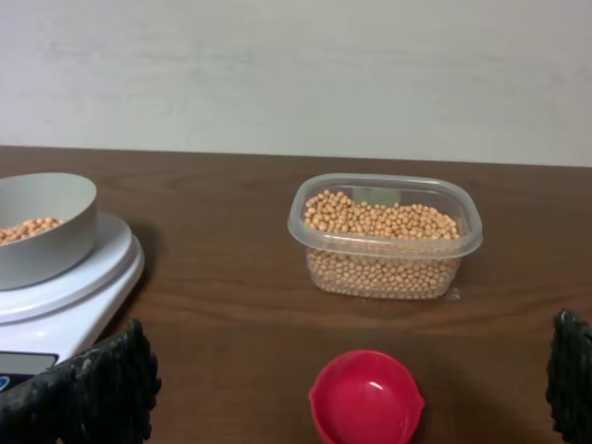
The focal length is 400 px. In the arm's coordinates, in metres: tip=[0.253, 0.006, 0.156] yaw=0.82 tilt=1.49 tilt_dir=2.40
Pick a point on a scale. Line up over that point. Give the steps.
Scale: pixel (22, 327)
Going straight down, the gripper lands: below the image
Gap right in the image ~ -0.231 m
Gap up in the image ~ 0.142 m
Image right, in the arm's axes = (cos(yaw), sin(yaw)) = (cos(0.82), sin(0.82)) = (0.682, 0.731)
Image up, in the arm's axes = (-sin(yaw), cos(yaw)) = (-0.731, 0.682)
Move = gap right * image right + gap up * image up = -0.231 * (0.682, 0.731) + 0.142 * (-0.731, 0.682) = (-0.261, -0.072) m
Target = tip + move = (0.253, 0.006) + (-0.261, -0.072) = (-0.008, -0.066) m
Distance to move = sqrt((-0.261)**2 + (-0.072)**2) = 0.271 m
Lined up before the move (within 0.02 m)? 0.271 >= 0.02, so no
